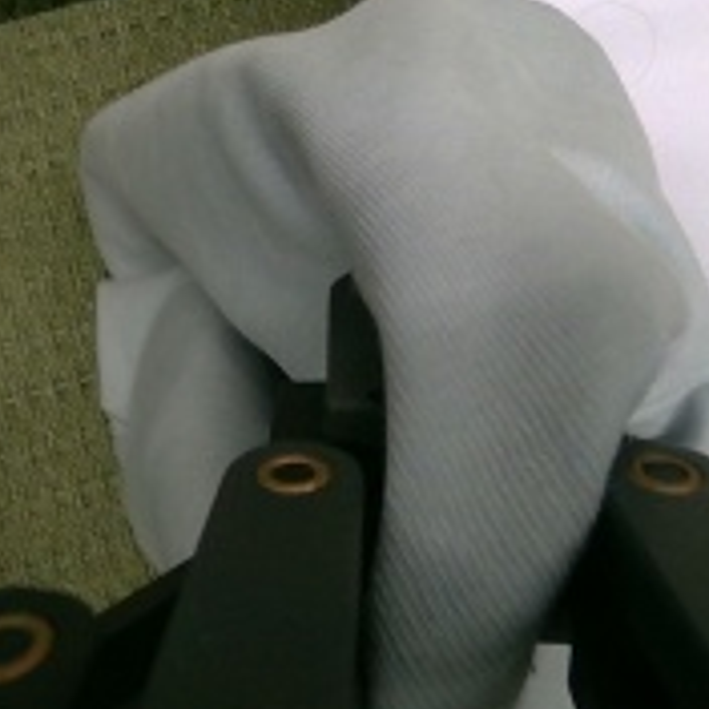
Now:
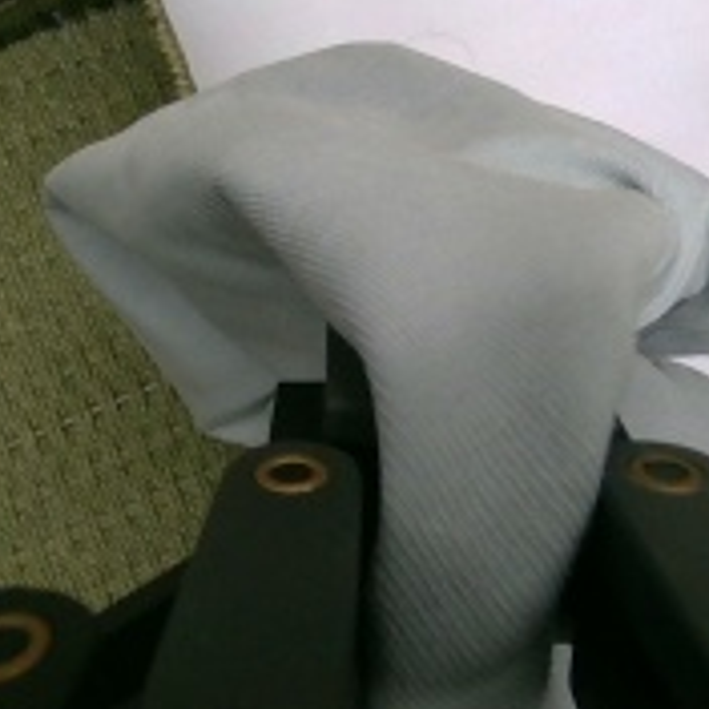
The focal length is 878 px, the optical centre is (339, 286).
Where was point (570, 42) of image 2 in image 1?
out of view
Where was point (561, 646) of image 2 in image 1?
on the gripper
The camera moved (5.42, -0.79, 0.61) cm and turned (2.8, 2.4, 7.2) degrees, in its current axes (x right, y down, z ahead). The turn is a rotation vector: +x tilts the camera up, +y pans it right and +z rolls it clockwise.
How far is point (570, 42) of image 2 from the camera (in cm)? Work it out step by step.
Match in image 1: out of view, so can't triangulate
Depth by eye ≈ 43.2 cm
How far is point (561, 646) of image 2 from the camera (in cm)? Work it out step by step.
Match in image 1: it moves with the camera, so can't triangulate
Depth by eye ≈ 8.1 cm
